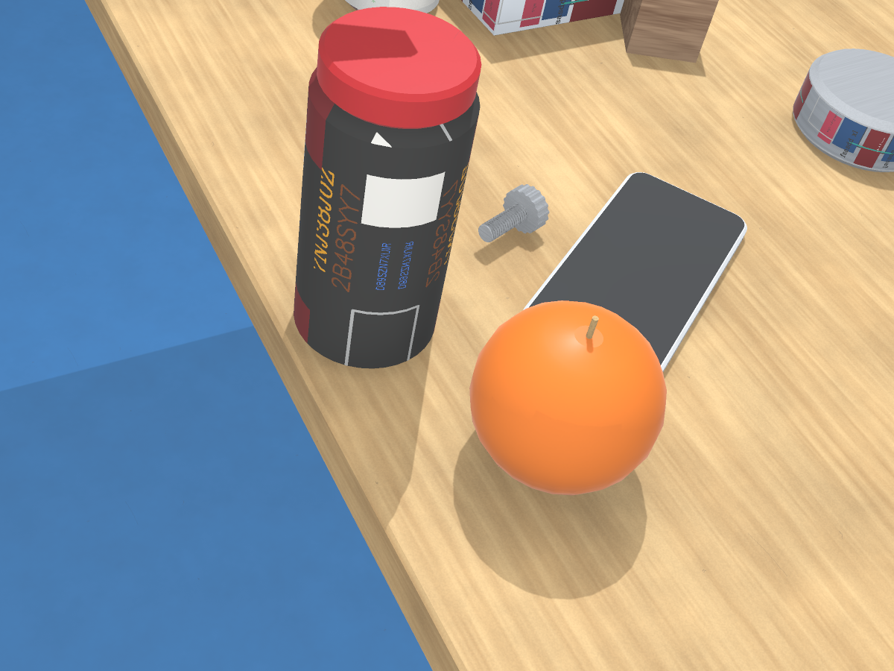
(1) depth from camera for the phone at pixel [649, 259]
Answer in millimetres.
Solution: around 550 mm
(2) The jar at pixel [382, 182] is how far from the camera in millimetres?
Solution: around 399 mm
(3) What's the z-distance of the bolt at pixel [517, 213] from the camera in millimetres?
Solution: around 547 mm
(4) Is pixel [300, 117] at less than 1000 mm from the camera? Reply YES or NO.
Solution: YES
(5) At what distance from the camera does pixel [17, 86] appear in millimetres?
Solution: around 1940 mm
(6) Tell me: pixel [854, 155] or pixel [479, 577], which is nearer the camera?
Solution: pixel [479, 577]
(7) What's the distance to pixel [141, 507] from the camera position in millimetres?
Solution: around 1397 mm
(8) Compute the depth of pixel [755, 538] in camera coordinates. Answer in millimetres.
Solution: around 452 mm
